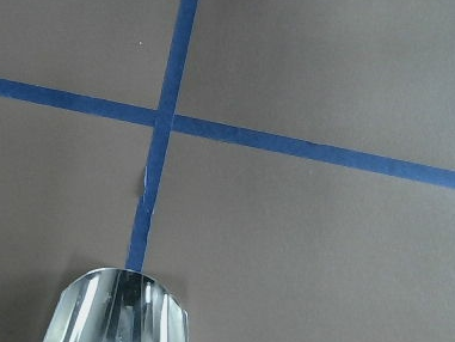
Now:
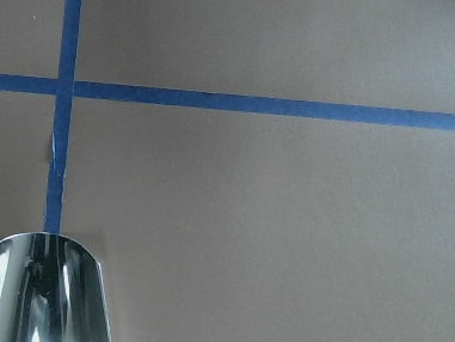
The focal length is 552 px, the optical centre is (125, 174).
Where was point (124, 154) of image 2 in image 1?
[218, 197]
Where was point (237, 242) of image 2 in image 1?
[323, 300]
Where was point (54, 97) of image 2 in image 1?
[151, 129]
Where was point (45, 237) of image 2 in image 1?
[129, 274]
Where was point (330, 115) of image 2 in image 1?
[435, 180]
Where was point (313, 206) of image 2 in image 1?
[406, 272]
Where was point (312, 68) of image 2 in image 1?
[423, 129]
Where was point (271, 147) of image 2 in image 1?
[371, 207]
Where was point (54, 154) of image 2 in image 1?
[145, 189]
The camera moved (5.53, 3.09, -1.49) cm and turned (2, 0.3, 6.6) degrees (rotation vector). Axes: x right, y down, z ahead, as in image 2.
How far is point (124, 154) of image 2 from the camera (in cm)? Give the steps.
In image 1: (218, 197)
Lens distortion: small
Without the rotation = (218, 197) rotated by (-2, -0.3, -6.6) degrees = (218, 206)
Parallax in x = 218 - 124 = 94 px
Pixels from centre = 218 - 125 = 93 px
Depth = (focal length × move right - pixels from centre × move ahead) / parallax = (552 × 5.53 - 93 × (-1.49)) / 94 = (3052.56 - (-138.57)) / 94 = 3191.13 / 94 = 33.9 cm
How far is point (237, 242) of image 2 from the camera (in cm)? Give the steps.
In image 1: (323, 300)
Lens distortion: small
Without the rotation = (323, 300) rotated by (-2, -0.3, -6.6) degrees = (336, 296)
Parallax in x = 336 - 237 = 99 px
Pixels from centre = 336 - 125 = 211 px
Depth = (focal length × move right - pixels from centre × move ahead) / parallax = (552 × 5.53 - 211 × (-1.49)) / 99 = (3052.56 - (-314.39)) / 99 = 3366.95 / 99 = 34.0 cm
